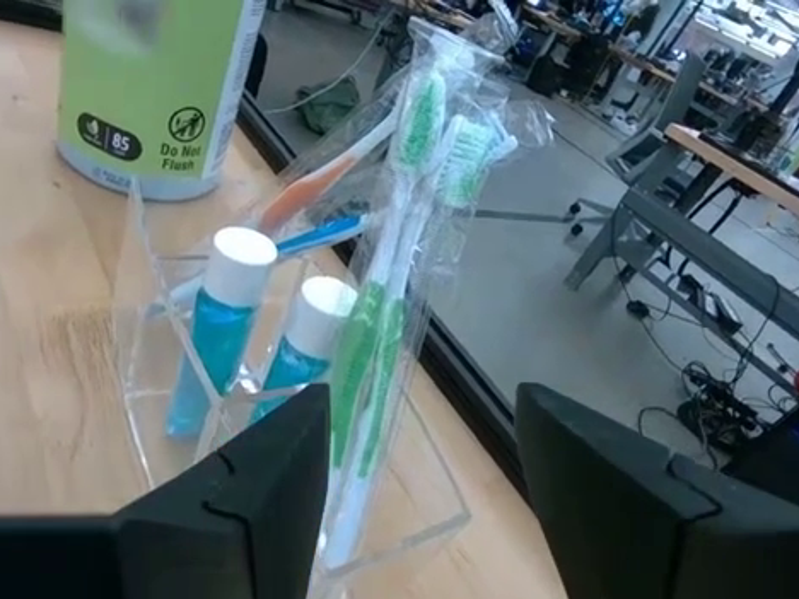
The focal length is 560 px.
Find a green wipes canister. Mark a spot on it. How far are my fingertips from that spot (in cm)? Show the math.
Where the fingertips would meet: at (425, 405), depth ≈ 10.9 cm
Green wipes canister: at (156, 52), depth ≈ 29.9 cm
Ahead = object depth - fingertip depth = 29.9 - 10.9 = 19.0 cm
Right of the fingertips ≈ -12.7 cm
Down from the fingertips ≈ -15.9 cm
Straight-line distance = √(ahead² + right² + down²) = √(19.0² + (-12.7)² + (-15.9)²) = 27.8 cm
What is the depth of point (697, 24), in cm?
426.1
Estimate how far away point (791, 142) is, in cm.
220.6
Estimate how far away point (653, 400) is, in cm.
216.5
